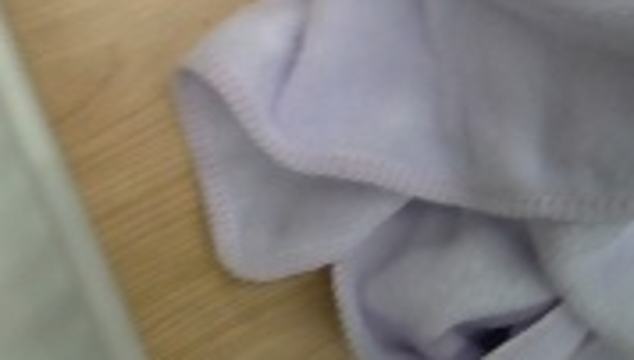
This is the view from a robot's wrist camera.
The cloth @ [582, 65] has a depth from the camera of 16.9 cm.
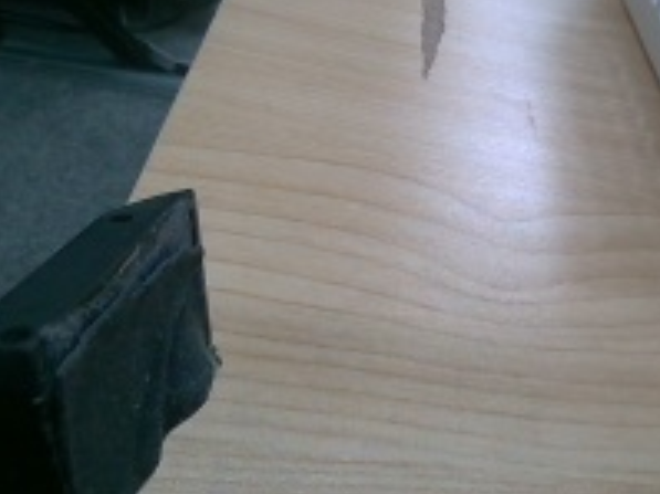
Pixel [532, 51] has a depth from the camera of 25.7 cm.
